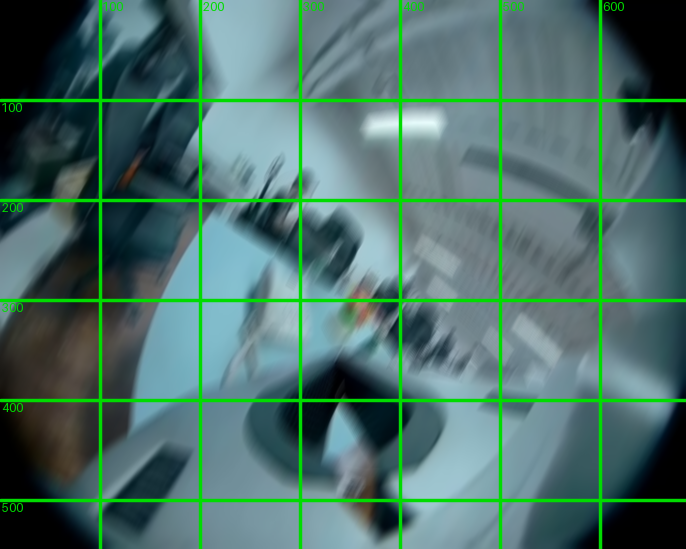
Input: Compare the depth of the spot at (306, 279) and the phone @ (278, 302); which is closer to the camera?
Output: The phone @ (278, 302) is closest.
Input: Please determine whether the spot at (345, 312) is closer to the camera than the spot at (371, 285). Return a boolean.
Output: True
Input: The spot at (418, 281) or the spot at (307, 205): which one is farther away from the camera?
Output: The spot at (418, 281), I'd say.
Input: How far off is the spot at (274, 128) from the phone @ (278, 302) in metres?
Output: Roughly 2.95 metres in a straight line.
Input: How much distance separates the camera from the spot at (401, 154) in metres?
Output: Close to 2.63 metres.
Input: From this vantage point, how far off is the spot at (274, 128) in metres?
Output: Roughly 1.92 metres from the viewpoint.
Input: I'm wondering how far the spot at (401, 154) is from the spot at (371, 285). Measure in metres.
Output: It's about 2.98 metres.
